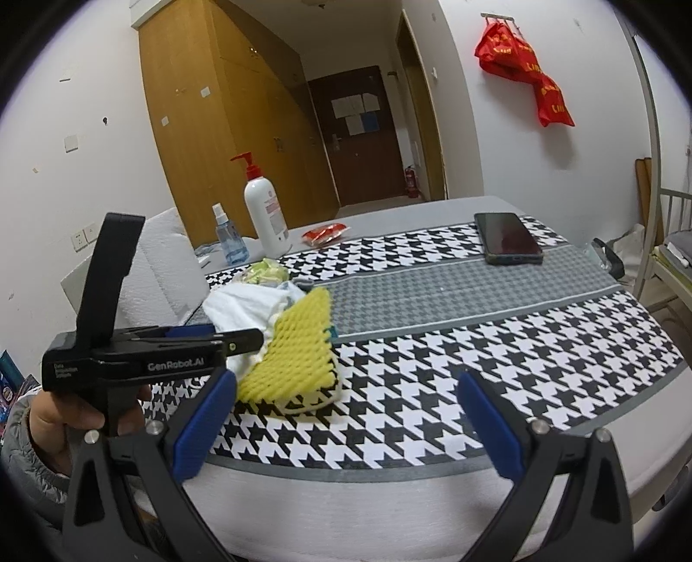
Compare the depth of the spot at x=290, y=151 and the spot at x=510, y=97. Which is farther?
the spot at x=290, y=151
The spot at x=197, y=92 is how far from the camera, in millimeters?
roughly 1045 mm
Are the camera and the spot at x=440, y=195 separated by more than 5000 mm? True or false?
false
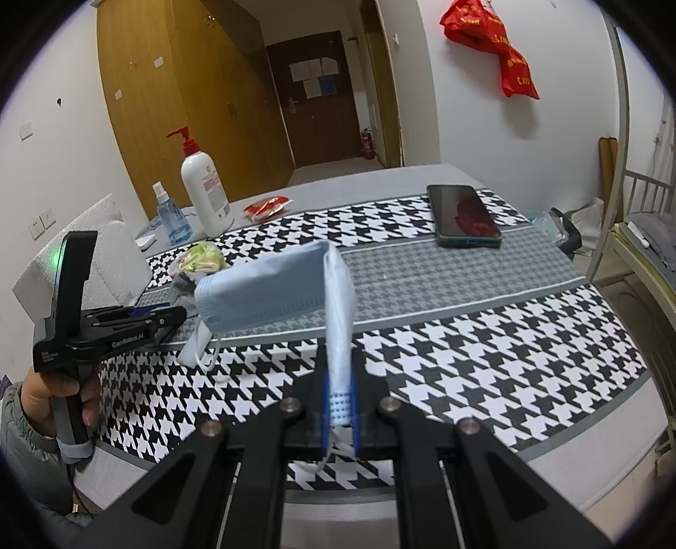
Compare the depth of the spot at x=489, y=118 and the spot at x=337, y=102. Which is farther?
the spot at x=337, y=102
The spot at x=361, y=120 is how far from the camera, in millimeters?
roughly 3182 mm
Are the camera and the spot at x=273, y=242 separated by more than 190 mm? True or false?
true
